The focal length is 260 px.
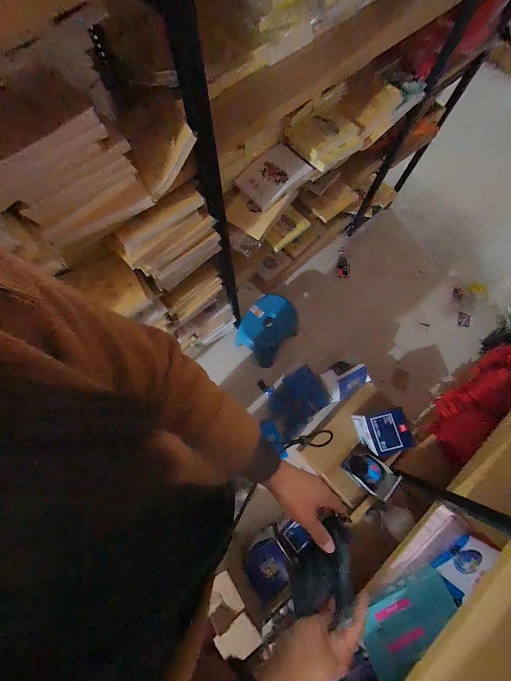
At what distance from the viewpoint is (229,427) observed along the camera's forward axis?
48.50 inches

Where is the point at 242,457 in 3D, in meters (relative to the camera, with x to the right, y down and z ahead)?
(-0.058, 0.517, 1.153)

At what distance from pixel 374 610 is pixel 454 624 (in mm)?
231

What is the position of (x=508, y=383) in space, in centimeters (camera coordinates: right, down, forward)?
(98.3, 16.7, 101.7)

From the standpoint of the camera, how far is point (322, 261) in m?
1.40

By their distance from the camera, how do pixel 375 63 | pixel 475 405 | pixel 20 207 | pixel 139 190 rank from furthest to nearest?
1. pixel 475 405
2. pixel 375 63
3. pixel 139 190
4. pixel 20 207

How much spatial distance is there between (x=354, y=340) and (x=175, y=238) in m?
1.12

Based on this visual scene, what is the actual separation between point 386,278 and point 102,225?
168.1 cm

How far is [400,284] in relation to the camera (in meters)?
1.66

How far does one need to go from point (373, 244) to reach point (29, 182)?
5.643 ft

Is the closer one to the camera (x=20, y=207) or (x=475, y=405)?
(x=20, y=207)

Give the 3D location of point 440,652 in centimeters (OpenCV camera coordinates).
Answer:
(35.3, 59.6, 49.9)

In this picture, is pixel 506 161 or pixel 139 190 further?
pixel 506 161

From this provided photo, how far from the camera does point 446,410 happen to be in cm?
112.7

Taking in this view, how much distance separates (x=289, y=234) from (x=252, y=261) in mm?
273

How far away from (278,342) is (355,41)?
0.96 metres

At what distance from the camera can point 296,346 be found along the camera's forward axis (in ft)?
4.96

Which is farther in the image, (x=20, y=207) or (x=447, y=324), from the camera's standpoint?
(x=447, y=324)

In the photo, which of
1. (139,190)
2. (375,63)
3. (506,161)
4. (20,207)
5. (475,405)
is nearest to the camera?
(20,207)

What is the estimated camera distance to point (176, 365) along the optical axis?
358 millimetres

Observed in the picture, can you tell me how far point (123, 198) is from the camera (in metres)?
0.45

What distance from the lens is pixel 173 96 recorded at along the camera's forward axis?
0.32m

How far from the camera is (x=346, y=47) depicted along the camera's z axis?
0.67 m
